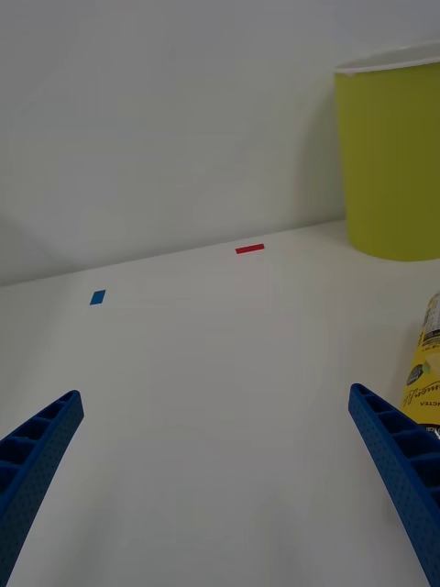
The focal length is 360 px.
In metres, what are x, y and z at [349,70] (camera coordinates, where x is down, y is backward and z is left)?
(-0.241, -0.381, -0.140)

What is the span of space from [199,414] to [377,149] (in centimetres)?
34.6

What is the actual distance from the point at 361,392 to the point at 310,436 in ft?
0.57

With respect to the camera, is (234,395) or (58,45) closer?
(234,395)

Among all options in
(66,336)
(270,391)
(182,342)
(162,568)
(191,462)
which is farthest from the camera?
(66,336)

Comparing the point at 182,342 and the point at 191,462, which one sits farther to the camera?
the point at 182,342

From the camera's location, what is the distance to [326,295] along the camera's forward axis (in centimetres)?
44.4

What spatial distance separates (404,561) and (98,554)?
7.71 inches

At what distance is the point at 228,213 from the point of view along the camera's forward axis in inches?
23.54

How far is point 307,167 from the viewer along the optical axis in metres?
0.56

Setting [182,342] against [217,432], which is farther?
[182,342]

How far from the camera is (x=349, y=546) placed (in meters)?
0.22

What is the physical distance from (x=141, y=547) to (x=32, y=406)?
7.93 inches

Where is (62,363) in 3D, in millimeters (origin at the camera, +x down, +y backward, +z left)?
(81, -428, 186)

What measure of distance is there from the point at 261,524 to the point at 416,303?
0.29 meters

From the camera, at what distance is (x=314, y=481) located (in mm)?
257

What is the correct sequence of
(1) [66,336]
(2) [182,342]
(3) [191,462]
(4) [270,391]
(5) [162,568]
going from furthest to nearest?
(1) [66,336], (2) [182,342], (4) [270,391], (3) [191,462], (5) [162,568]

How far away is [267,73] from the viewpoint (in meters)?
0.49

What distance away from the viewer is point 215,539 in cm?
23.8

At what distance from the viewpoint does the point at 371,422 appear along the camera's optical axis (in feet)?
0.38

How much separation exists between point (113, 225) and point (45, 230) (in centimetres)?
11.4

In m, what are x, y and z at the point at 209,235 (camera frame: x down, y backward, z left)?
(-0.103, -0.619, 0.016)

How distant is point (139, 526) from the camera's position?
25.4 cm
